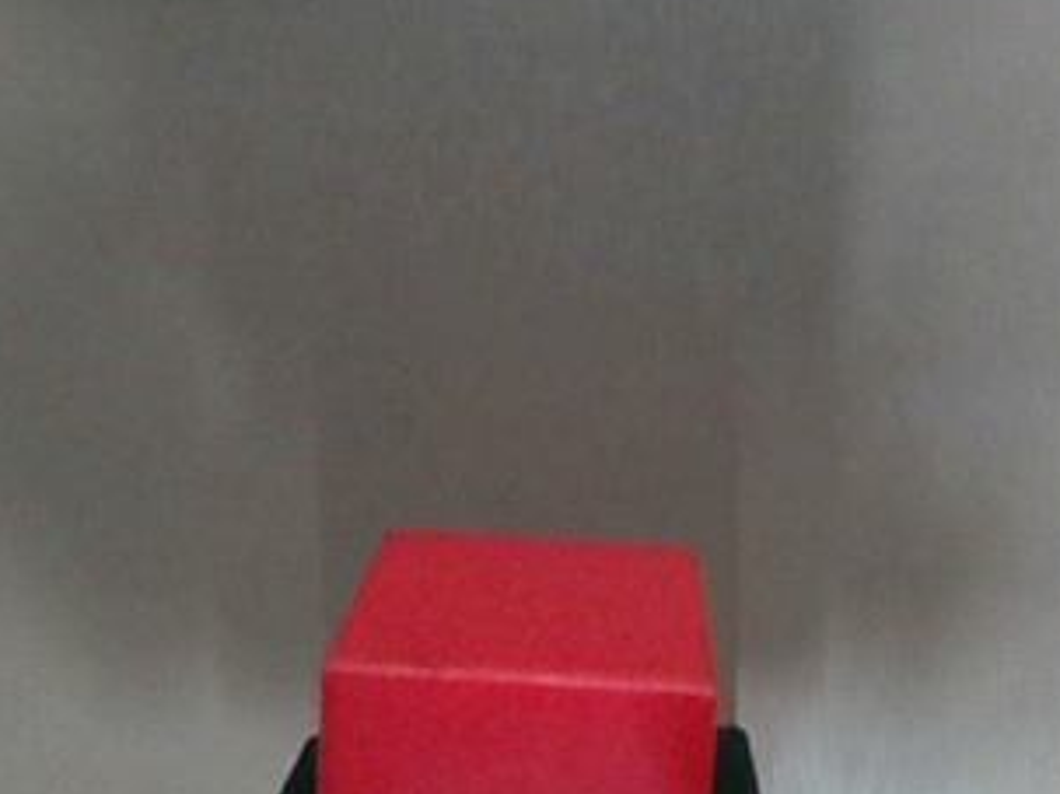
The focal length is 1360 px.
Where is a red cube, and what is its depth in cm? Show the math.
Position in the image: (523, 704)
Edges: (318, 769), (710, 791)
Size in the image = √((710 − 318)² + (791 − 769)²) = 393 px
Real size ≈ 3.3 cm
Distance from the camera = focal length × real size / size in the image = 1360 × 3.3 / 393 = 11.4 cm
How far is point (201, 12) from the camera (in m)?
0.159
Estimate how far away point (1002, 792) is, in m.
0.162
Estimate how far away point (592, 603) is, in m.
0.133
